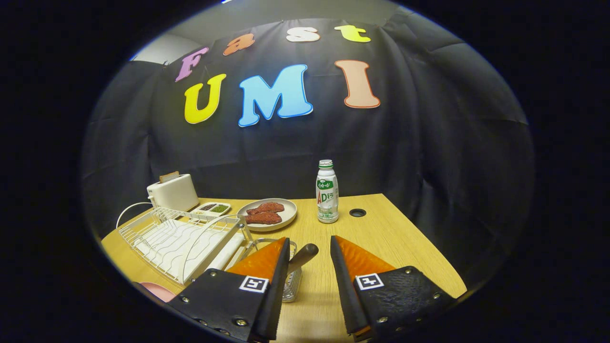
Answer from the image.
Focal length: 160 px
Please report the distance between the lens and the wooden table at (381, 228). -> Estimated at 36.0 cm.
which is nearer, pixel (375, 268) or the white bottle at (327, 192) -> pixel (375, 268)
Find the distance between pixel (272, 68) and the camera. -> That's 53.1 cm.
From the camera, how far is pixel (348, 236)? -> 35.2 cm.
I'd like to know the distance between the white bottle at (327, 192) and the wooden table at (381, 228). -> About 18.8 cm.
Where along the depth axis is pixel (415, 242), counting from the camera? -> It's about 26.8 cm away.
